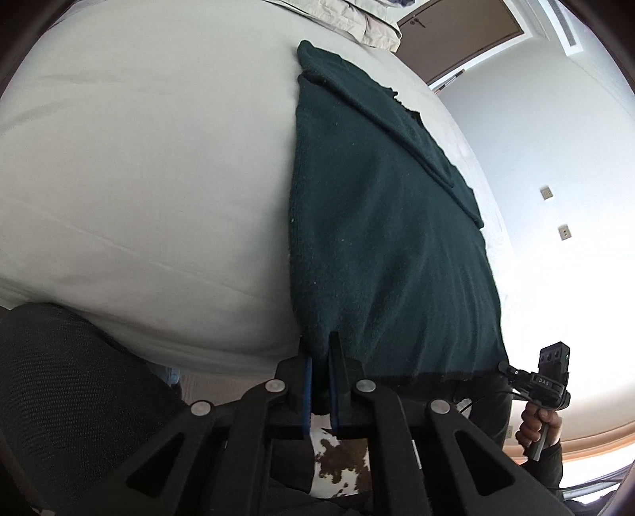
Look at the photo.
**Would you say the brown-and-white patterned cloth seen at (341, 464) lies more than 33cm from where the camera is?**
nope

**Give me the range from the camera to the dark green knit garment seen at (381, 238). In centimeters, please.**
19cm

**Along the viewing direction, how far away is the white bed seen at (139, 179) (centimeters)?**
10cm

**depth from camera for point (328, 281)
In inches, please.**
6in

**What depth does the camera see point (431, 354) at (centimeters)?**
19cm

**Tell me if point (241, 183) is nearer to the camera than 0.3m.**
yep

